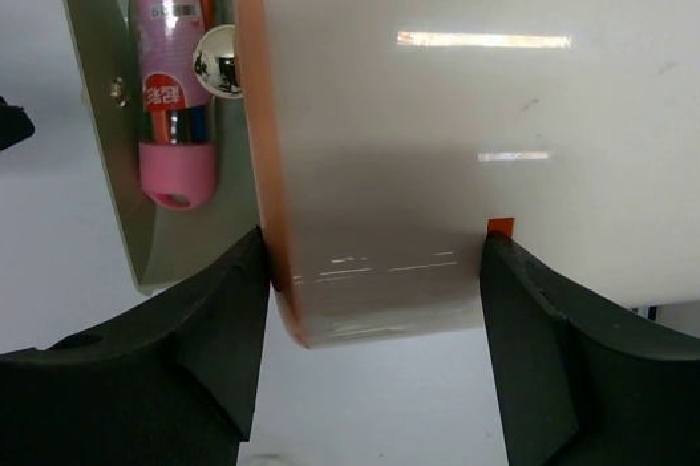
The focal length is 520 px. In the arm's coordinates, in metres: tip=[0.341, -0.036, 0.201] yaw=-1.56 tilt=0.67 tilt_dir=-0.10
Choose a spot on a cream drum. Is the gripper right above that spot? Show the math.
Cream drum: pixel (484, 40)
Going straight down, the gripper lands at: (377, 241)
Gap right in the image ~ 0.022 m
Gap up in the image ~ 0.055 m
Image right, in the arm's axes = (cos(yaw), sin(yaw)) = (cos(-1.56), sin(-1.56)) = (0.011, -1.000)
Image up, in the arm's axes = (-sin(yaw), cos(yaw)) = (1.000, 0.011)
Move = gap right * image right + gap up * image up = 0.022 * (0.011, -1.000) + 0.055 * (1.000, 0.011) = (0.055, -0.021) m
Goal = tip + move = (0.341, -0.036) + (0.055, -0.021) = (0.396, -0.057) m
Length of the move = sqrt(0.055**2 + (-0.021)**2) = 0.059 m
Lined up (within 0.02 m)? 0.059 >= 0.02, so no
